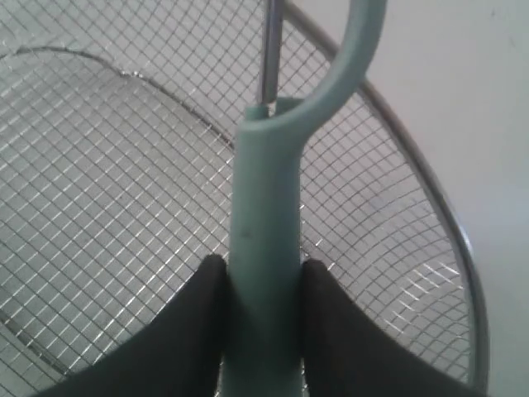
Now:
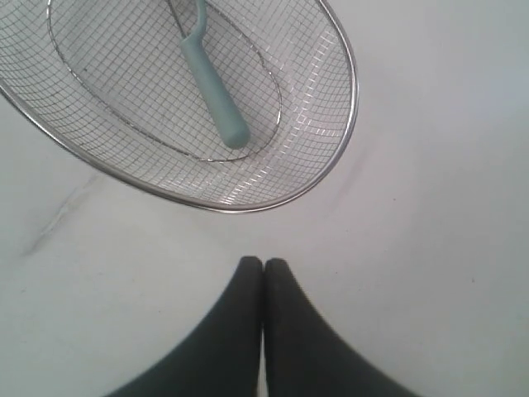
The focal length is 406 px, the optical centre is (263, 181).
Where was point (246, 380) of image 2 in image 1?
on the gripper
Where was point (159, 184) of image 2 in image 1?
out of view
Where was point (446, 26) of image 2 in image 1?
out of view
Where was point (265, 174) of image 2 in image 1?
out of view
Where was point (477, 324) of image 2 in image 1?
out of view
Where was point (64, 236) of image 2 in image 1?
out of view
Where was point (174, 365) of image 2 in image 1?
on the gripper
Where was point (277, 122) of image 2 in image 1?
hidden
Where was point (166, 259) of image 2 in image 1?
out of view
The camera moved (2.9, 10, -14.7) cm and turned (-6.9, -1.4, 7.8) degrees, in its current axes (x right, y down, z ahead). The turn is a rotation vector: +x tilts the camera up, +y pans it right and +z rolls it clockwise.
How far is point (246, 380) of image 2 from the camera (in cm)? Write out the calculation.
In image 1: it moves with the camera, so can't triangulate
Estimated depth ≈ 6.2 cm
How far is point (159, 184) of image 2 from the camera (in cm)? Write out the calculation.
In image 1: out of view, so can't triangulate
Estimated depth ≈ 32.6 cm
